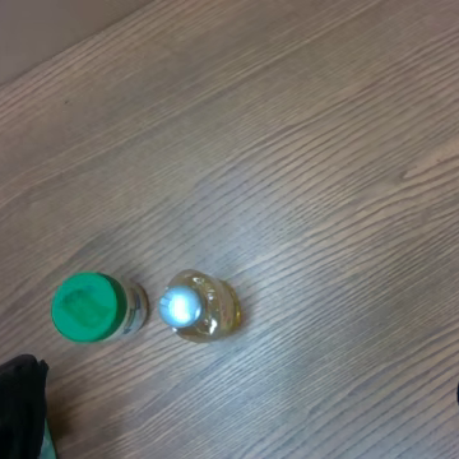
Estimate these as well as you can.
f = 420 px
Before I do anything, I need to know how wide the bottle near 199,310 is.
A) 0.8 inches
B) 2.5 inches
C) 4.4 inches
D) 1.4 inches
B
